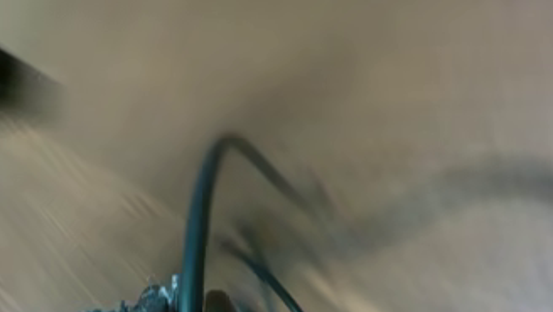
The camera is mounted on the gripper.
farther from camera (pixel (253, 34) vs pixel (41, 306))	pixel (41, 306)
sensor-to-pixel (440, 5) distance	290 millimetres
dist pixel (253, 34) to pixel (184, 37)	90 millimetres
straight-line distance pixel (518, 311) to pixel (530, 228)	32 millimetres
